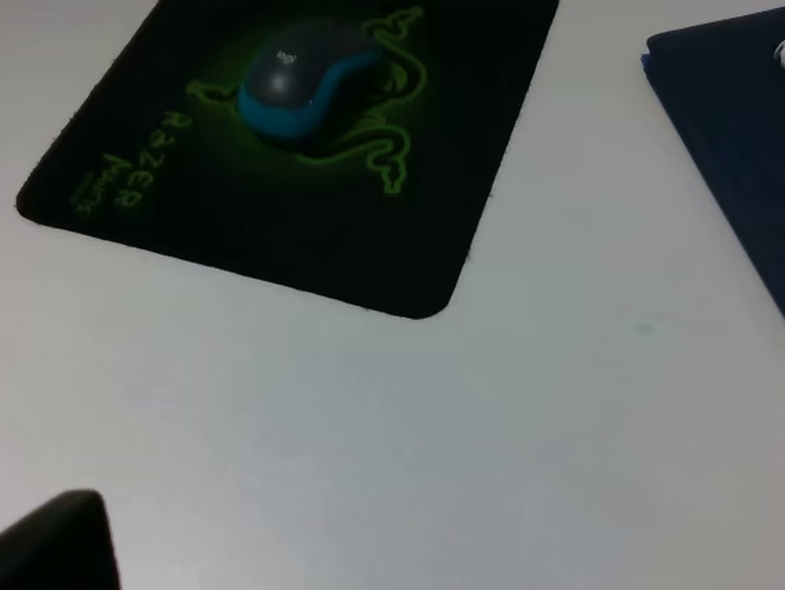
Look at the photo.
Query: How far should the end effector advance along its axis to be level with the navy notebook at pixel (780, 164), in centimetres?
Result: approx. 33.0cm
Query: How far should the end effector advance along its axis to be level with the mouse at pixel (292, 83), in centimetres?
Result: approx. 36.4cm
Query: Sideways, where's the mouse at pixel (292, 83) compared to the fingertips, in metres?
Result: 0.073m left
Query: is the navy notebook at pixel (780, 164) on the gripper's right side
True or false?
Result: true
